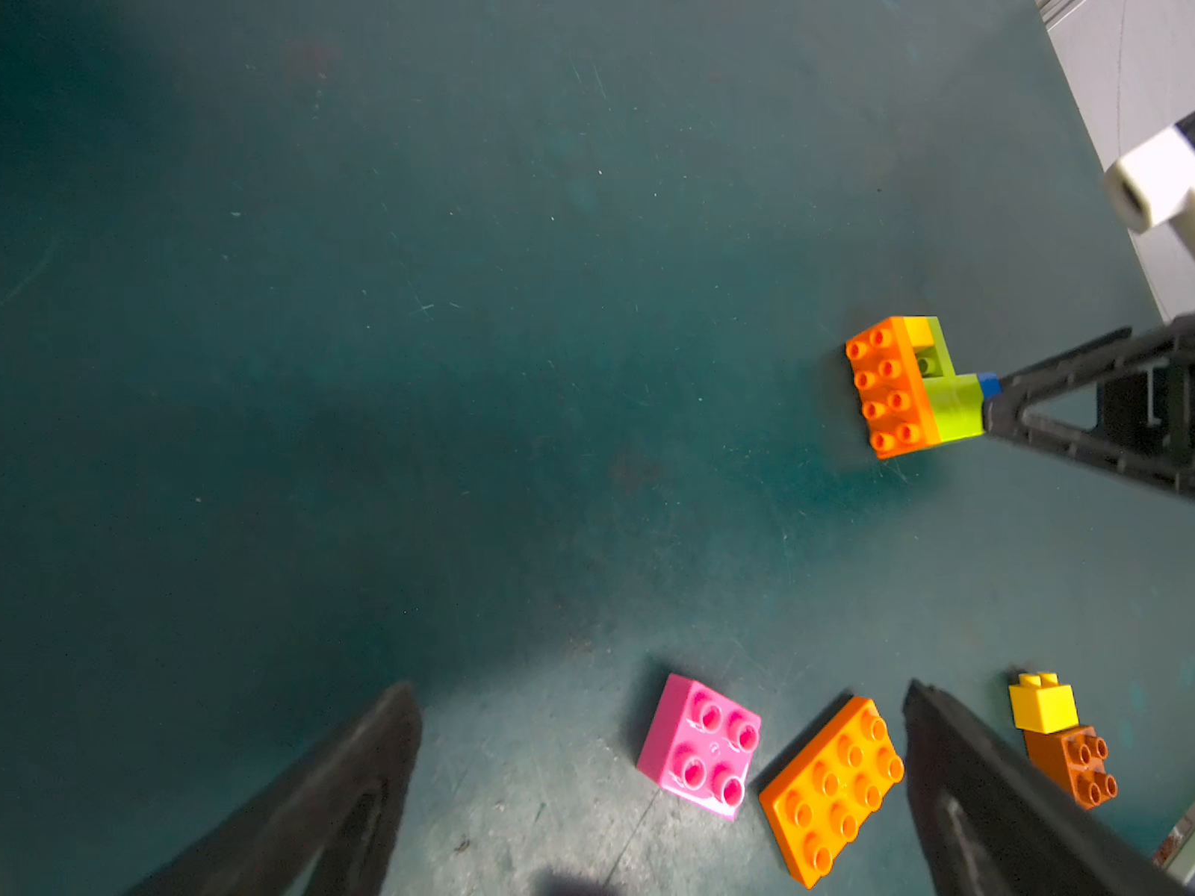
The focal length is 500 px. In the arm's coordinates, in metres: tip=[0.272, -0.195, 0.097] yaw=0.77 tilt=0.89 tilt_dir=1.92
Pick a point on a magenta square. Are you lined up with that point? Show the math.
Magenta square: pixel (701, 744)
Where the gripper would land, going straight down: (552, 673)
Gap right in the picture ~ 0.048 m
Gap up in the picture ~ -0.021 m
Picture right, in the arm's axes = (cos(yaw), sin(yaw)) = (cos(0.77), sin(0.77)) = (0.718, 0.696)
Picture up, in the arm's axes = (-sin(yaw), cos(yaw)) = (-0.696, 0.718)
Move = gap right * picture right + gap up * picture up = 0.048 * (0.718, 0.696) + (-0.021) * (-0.696, 0.718) = (0.049, 0.018) m
New position = tip + move = (0.272, -0.195) + (0.049, 0.018) = (0.321, -0.177) m
Length of the move = sqrt(0.049**2 + 0.018**2) = 0.052 m
Lined up (within 0.02 m)? 0.052 >= 0.02, so no
